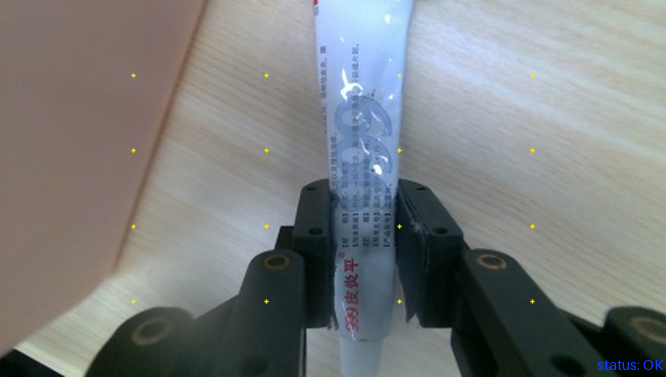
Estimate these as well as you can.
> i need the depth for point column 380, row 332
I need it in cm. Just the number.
10.2
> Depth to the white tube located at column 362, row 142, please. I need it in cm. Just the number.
8.8
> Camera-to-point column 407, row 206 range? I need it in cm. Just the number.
8.6
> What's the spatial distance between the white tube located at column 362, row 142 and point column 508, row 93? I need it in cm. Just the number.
5.1
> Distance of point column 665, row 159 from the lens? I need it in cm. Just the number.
10.0
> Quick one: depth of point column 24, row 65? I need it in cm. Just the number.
6.7
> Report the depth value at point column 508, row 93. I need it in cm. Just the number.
10.3
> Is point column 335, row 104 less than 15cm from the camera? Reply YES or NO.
YES
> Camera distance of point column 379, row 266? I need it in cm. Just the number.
9.5
